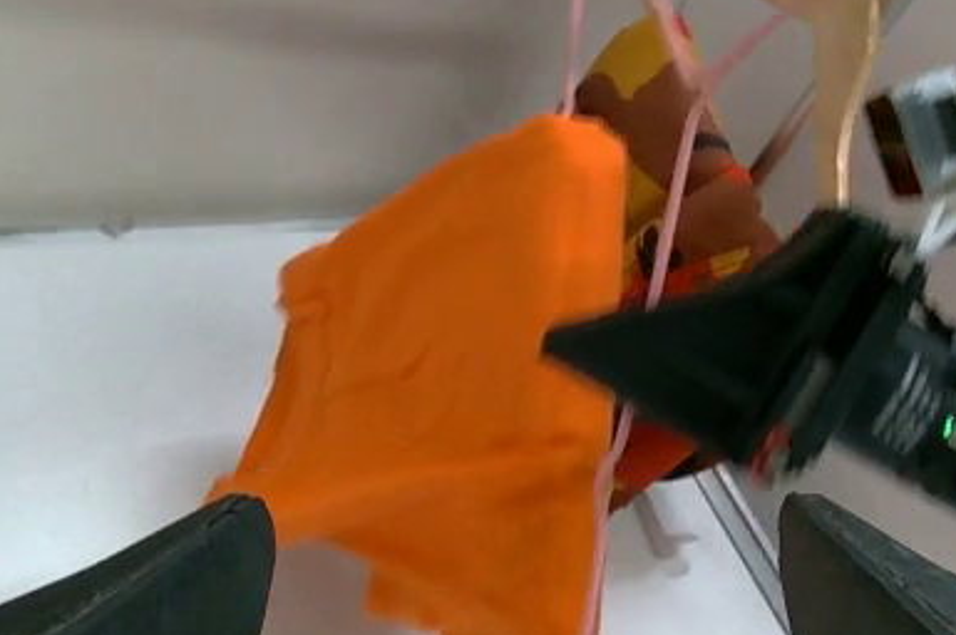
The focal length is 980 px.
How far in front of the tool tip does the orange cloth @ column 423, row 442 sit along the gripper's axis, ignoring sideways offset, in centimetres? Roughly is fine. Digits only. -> 20
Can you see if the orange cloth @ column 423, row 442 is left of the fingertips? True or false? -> True
